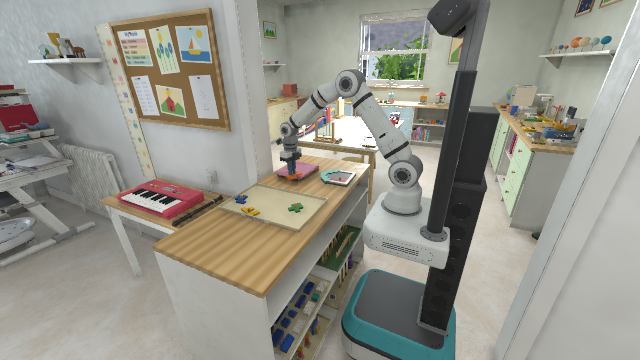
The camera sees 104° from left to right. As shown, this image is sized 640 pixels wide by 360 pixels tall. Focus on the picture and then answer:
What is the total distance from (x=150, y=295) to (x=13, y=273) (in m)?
1.16

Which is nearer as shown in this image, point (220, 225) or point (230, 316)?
point (230, 316)

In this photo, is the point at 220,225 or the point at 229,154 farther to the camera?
the point at 229,154

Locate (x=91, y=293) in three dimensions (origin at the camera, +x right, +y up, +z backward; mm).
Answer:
(-1520, -755, -1692)

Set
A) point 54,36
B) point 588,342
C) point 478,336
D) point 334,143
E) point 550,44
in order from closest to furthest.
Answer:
point 588,342, point 478,336, point 54,36, point 334,143, point 550,44

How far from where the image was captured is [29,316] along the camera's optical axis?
60.72 inches

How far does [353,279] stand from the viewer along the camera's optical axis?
5.787 ft

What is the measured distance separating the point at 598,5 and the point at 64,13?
454.8 centimetres

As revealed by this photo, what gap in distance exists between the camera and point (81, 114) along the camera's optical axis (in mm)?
2021

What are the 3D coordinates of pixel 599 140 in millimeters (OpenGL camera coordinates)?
(828, 117, -754)

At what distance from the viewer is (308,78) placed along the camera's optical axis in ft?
18.01

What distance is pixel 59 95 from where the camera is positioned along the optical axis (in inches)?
81.16

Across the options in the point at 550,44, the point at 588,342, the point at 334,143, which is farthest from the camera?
the point at 550,44

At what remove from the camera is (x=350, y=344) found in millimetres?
1211

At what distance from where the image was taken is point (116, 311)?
1564 millimetres

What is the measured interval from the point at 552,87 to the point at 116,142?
4.87m

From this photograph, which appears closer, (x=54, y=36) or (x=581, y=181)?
(x=581, y=181)

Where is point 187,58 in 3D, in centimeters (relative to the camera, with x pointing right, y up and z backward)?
(-68.0, 62.3, -130.6)

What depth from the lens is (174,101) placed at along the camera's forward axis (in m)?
1.47

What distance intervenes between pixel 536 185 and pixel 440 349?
175.0 centimetres

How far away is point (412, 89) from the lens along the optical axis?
184.27 inches

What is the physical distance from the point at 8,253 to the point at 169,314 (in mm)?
1730

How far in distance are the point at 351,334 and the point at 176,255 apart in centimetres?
85.4
